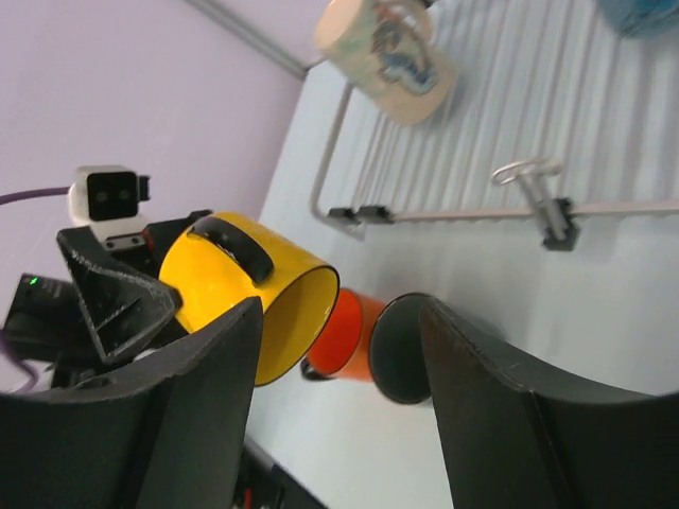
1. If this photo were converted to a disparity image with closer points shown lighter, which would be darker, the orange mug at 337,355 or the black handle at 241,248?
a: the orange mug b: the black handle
a
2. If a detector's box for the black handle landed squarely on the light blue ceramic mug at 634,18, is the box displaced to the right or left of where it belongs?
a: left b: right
b
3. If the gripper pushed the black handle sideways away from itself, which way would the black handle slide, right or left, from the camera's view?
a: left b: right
a
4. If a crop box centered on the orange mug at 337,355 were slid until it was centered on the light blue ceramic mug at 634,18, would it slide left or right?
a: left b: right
b
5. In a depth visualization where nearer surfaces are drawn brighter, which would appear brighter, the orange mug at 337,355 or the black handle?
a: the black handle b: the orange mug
a
